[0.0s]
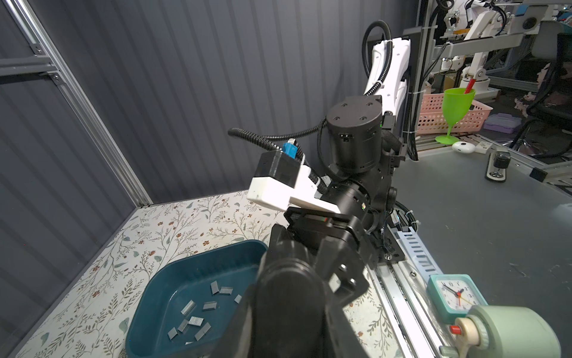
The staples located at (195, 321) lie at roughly 375 millimetres from the camera.
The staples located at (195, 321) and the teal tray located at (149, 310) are 85 millimetres apart.
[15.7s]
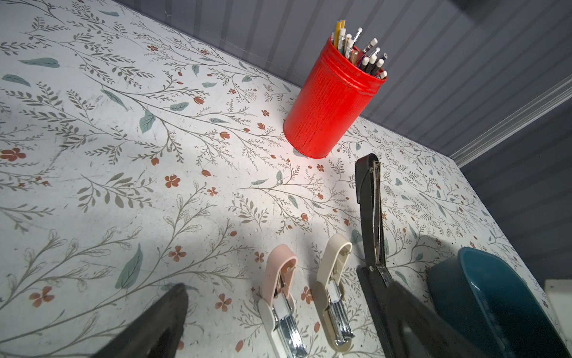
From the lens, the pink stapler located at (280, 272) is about 168 millimetres away.
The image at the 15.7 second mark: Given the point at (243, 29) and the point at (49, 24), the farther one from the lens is the point at (243, 29).
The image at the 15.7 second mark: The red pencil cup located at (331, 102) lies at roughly 293 millimetres from the camera.
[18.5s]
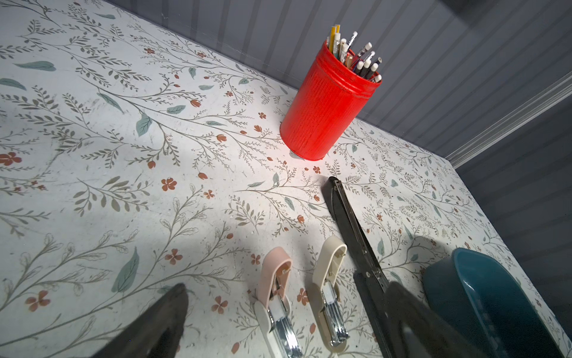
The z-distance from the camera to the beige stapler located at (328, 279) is 223 millimetres.
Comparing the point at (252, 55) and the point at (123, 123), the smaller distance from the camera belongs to the point at (123, 123).
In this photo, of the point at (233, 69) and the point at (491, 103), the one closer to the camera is the point at (233, 69).
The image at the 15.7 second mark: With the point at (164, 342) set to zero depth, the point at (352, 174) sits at 319 millimetres.
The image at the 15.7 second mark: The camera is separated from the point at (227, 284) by 200 millimetres.
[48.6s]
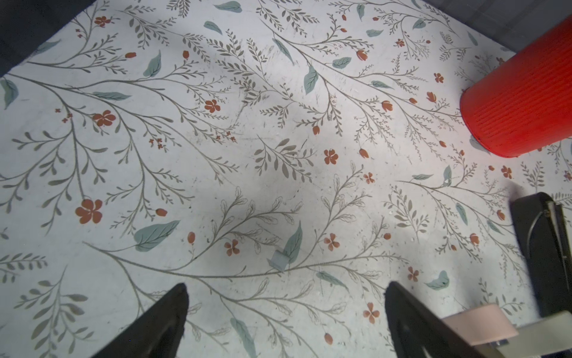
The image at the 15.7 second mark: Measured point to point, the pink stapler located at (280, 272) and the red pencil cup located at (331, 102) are 228 millimetres apart.
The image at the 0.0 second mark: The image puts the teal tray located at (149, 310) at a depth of 368 millimetres.
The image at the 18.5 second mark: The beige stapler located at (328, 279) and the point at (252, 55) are 487 millimetres apart.
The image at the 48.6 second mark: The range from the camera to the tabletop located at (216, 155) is 185 millimetres.
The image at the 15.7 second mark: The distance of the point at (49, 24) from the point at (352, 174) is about 511 millimetres.
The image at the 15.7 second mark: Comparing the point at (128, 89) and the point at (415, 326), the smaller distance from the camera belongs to the point at (415, 326).
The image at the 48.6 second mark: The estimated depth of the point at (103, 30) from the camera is 200 millimetres.
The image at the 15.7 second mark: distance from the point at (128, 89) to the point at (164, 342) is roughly 313 millimetres
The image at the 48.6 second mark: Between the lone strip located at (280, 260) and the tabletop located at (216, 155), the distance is 104 millimetres.
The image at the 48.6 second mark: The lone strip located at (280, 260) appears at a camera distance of 169 millimetres.
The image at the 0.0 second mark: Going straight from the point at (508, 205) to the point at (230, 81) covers 781 millimetres.
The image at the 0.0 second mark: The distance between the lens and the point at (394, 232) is 478 millimetres.
